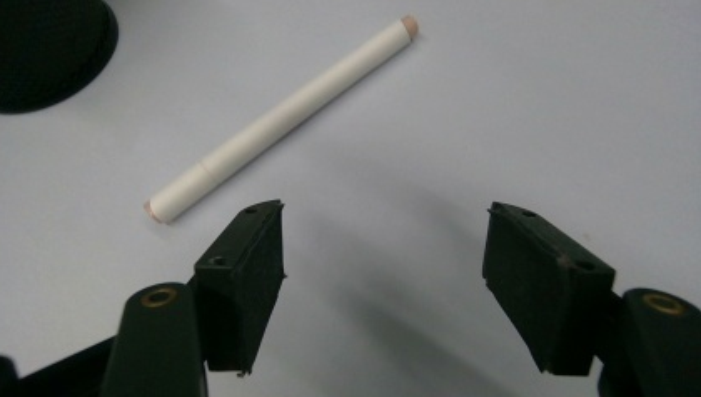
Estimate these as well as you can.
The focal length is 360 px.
Determine whether the surface at (156, 159) or the surface at (499, 361) is closer to the camera.

Should be the surface at (499, 361).

Determine whether the cup at (47, 49) or the surface at (416, 296) is closer to the camera.

Should be the surface at (416, 296).

Determine whether the surface at (219, 172) or the surface at (531, 302) is closer to the camera.

Should be the surface at (531, 302).

The marker at (281, 124): less than 10 inches from camera? Yes or no?

Yes.

The surface at (292, 72) is how far from the camera?

Somewhere near 6.9 inches.

Please tell me the depth of the surface at (65, 65) as seen from the camera.

The surface at (65, 65) sits about 6.7 inches away.

